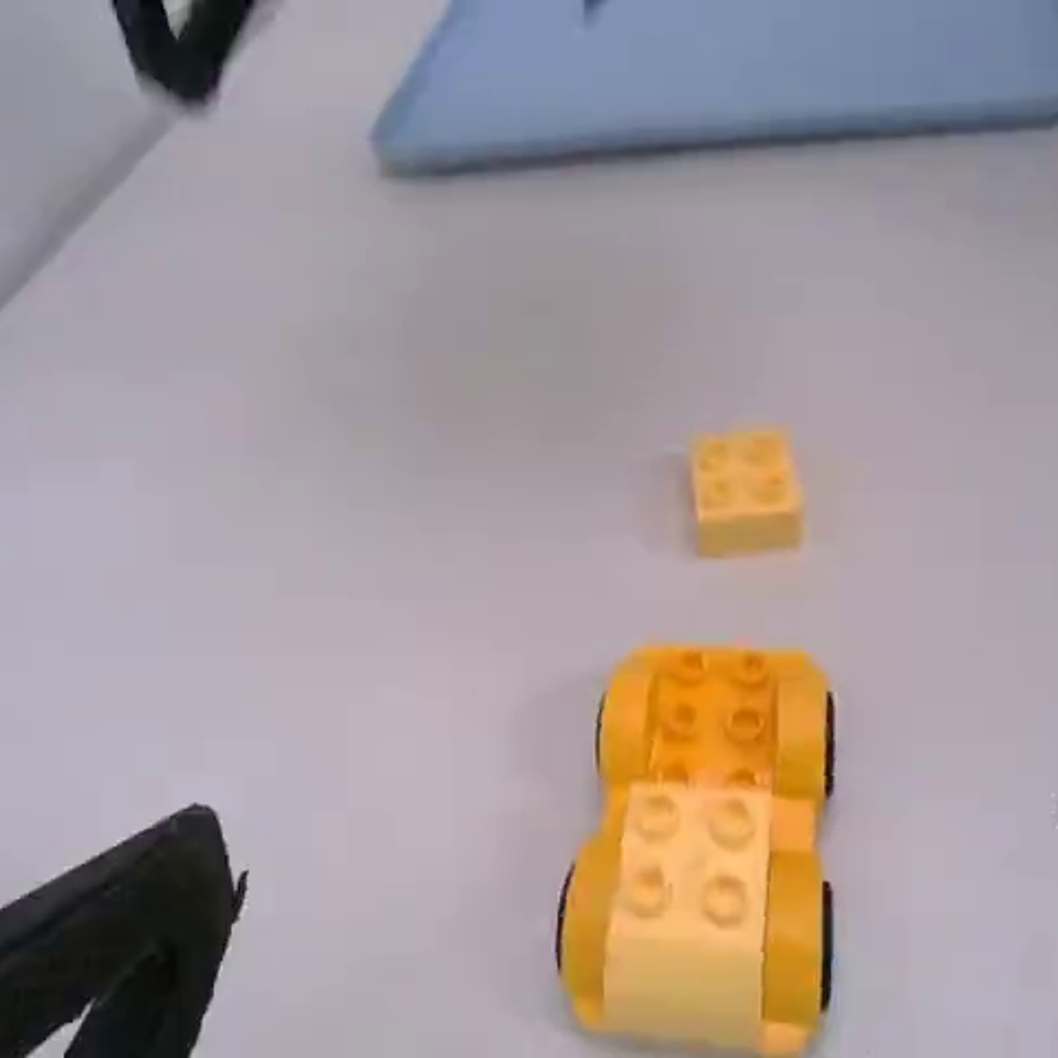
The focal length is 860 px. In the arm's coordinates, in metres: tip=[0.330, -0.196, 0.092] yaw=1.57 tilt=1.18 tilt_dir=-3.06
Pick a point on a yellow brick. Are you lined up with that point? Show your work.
Yellow brick: at (748, 497)
Spot straight below the gripper: (750, 1038)
Error right in the picture ≈ 0.011 m
Error up in the picture ≈ 0.150 m
Picture right, in the arm's axes = (cos(yaw), sin(yaw)) = (cos(1.57), sin(1.57)) = (0.001, 1.000)
Picture up, in the arm's axes = (-sin(yaw), cos(yaw)) = (-1.000, 0.001)
Move = error right × picture right + error up × picture up = 0.011 × (0.001, 1.000) + 0.150 × (-1.000, 0.001) = (-0.150, 0.011) m
Goal = tip + move = (0.330, -0.196) + (-0.150, 0.011) = (0.180, -0.185) m
Length of the move = √((-0.150)² + 0.011²) = 0.150 m
Lined up (within 0.02 m)? 0.150 ≥ 0.02, so no
